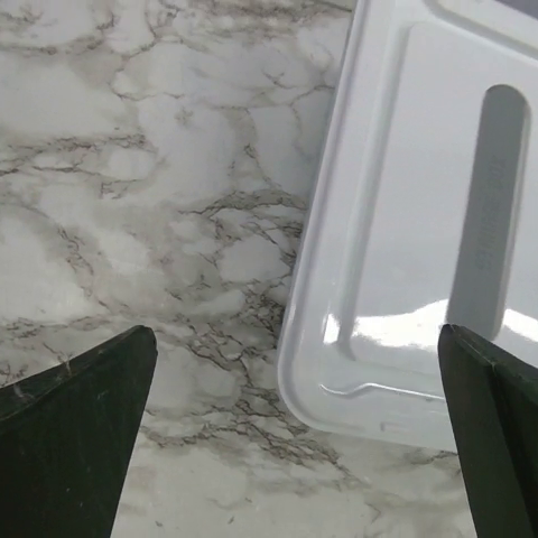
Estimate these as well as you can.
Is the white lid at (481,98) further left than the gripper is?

No

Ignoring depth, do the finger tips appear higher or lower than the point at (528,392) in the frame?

Higher

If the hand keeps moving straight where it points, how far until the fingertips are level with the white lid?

Around 20cm

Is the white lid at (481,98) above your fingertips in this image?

Yes

